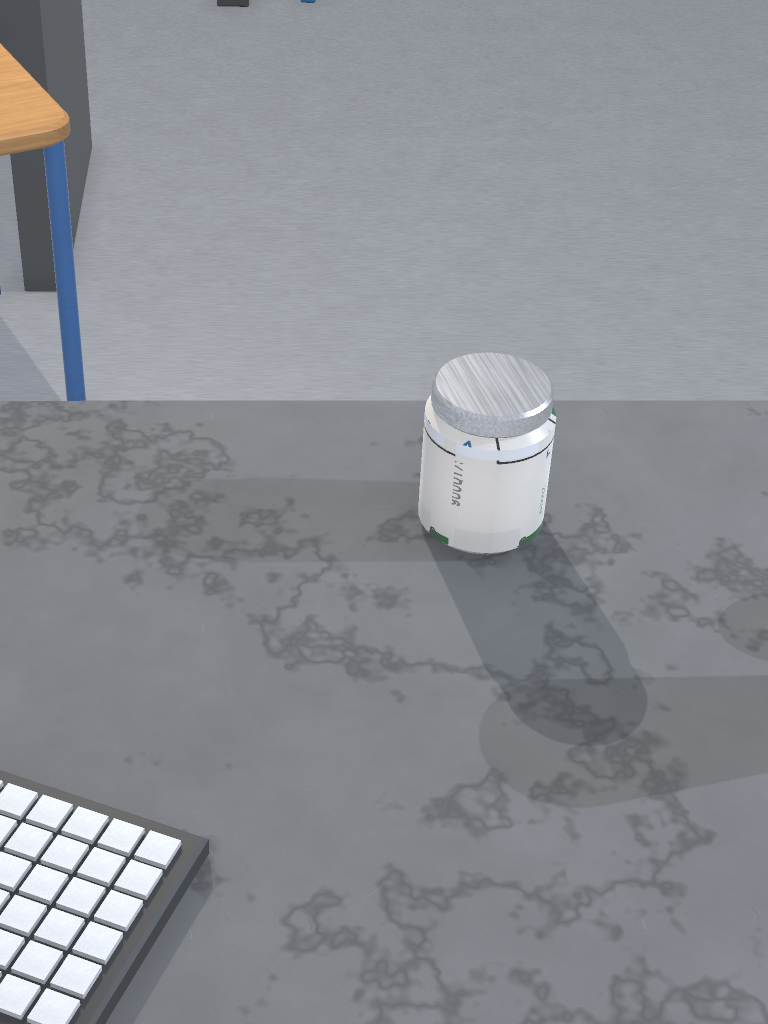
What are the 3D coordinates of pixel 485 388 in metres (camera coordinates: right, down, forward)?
(0.057, -0.070, 0.923)

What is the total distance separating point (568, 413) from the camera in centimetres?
108.4

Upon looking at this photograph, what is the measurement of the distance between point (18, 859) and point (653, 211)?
2.46 metres

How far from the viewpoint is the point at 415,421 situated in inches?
42.12

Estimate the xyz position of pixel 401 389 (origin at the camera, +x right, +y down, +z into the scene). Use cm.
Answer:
(2.7, -18.8, 250.3)

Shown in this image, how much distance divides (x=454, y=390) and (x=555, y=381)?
1640 millimetres

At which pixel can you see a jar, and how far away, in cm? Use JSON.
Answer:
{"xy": [486, 453], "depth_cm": 91.1}

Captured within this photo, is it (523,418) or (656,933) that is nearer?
(656,933)

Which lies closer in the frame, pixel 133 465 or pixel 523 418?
pixel 523 418

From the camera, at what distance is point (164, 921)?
73.6 cm

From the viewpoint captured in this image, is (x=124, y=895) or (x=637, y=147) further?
(x=637, y=147)

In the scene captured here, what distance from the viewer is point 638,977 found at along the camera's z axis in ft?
2.39

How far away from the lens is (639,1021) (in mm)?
711

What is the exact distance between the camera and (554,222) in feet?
9.71

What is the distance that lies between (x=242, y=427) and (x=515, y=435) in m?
0.22

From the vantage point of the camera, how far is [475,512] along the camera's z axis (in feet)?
3.08

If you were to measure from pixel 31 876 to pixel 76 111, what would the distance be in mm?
2322

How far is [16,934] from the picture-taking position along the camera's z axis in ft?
2.35
